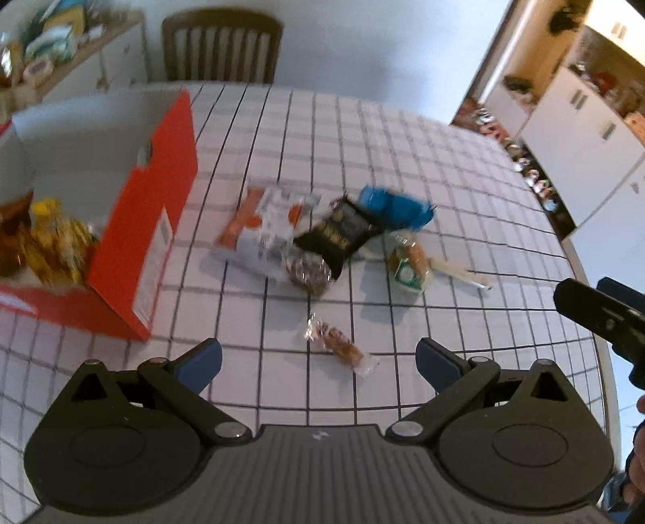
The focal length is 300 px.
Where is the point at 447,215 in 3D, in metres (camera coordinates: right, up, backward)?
(0.160, 0.066, -0.349)

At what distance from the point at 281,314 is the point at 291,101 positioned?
1.126 feet

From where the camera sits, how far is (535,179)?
1.79 m

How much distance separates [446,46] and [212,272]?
1149mm

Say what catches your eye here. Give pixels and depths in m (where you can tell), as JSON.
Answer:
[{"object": "clear-wrapped candy", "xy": [338, 343]}, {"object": "glossy black packet", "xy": [338, 233], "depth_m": 0.271}, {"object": "open red cardboard box", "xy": [157, 225], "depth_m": 0.218}]

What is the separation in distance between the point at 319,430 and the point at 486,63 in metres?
3.22

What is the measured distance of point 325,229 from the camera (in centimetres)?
27.3

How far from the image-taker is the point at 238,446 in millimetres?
55

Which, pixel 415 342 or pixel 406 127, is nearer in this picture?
pixel 415 342

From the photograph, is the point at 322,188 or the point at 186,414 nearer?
the point at 186,414

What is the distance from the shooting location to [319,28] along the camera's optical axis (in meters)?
0.79

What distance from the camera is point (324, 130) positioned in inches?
15.33

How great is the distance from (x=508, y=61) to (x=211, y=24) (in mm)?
2614

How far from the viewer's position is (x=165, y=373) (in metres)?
0.08

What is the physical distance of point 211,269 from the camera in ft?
0.84

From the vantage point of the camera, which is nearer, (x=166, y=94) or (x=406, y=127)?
(x=166, y=94)

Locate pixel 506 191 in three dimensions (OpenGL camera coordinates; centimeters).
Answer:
(30.7, 12.6, -41.3)

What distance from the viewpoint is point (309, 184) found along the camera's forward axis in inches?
13.01
